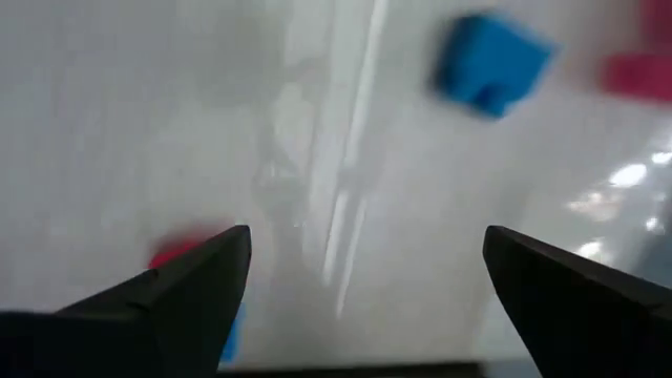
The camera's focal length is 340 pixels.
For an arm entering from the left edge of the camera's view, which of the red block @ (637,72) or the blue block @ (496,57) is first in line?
the blue block

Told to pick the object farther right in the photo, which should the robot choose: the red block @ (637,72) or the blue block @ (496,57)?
the red block

